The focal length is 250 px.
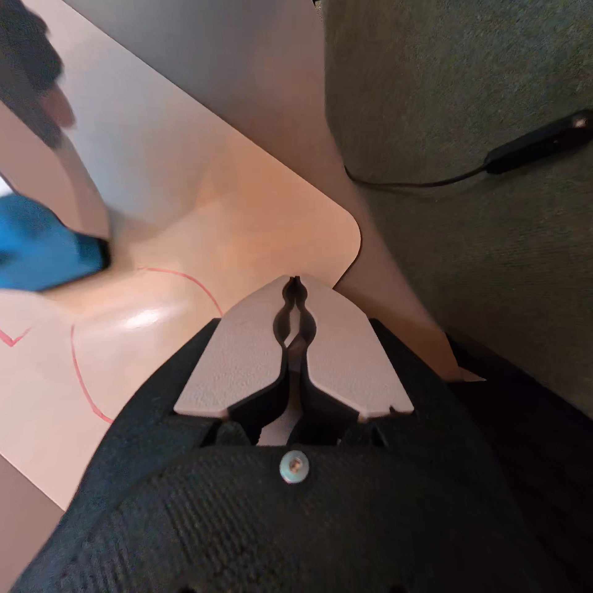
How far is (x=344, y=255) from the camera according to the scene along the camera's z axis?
0.151 metres

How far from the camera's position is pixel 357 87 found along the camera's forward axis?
122mm

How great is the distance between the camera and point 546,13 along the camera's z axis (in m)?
0.065

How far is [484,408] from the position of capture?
0.420ft

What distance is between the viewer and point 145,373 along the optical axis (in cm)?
14.5

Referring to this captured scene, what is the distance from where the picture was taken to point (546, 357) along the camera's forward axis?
4.01 inches

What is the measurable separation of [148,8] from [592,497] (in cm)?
37.8

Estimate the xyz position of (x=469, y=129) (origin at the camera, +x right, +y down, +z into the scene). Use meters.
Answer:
(0.060, -0.058, 0.087)

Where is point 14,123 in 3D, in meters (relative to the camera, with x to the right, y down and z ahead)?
(-0.097, -0.060, 0.086)

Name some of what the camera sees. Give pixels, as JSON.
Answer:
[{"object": "black cable", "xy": [432, 184]}]

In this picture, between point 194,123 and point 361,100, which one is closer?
point 361,100

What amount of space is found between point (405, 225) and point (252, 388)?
0.376 ft

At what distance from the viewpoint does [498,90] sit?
0.252ft

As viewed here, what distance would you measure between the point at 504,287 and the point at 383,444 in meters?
0.088

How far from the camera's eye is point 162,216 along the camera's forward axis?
0.499ft

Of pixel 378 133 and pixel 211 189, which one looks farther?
pixel 211 189

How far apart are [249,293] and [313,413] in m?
0.089
